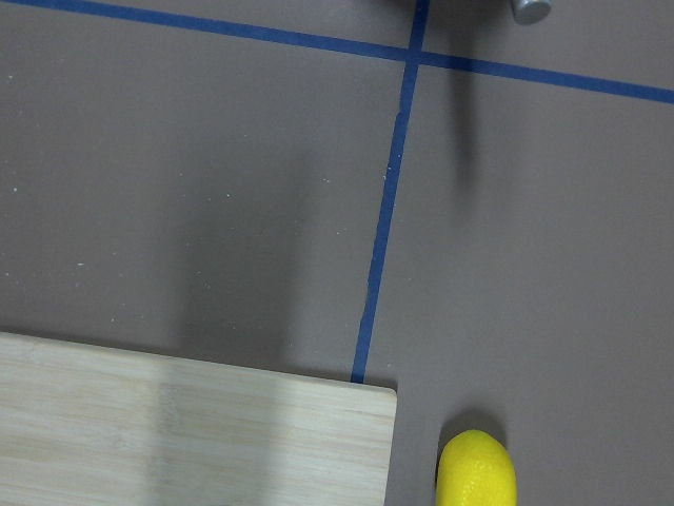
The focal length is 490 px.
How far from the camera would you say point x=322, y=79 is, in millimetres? 378
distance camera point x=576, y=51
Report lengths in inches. 14.5
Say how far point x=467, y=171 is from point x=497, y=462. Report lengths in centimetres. 21.0
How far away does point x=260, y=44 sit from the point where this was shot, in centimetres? 37.9
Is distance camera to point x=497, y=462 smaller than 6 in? No.
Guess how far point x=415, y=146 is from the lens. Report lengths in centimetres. 37.4
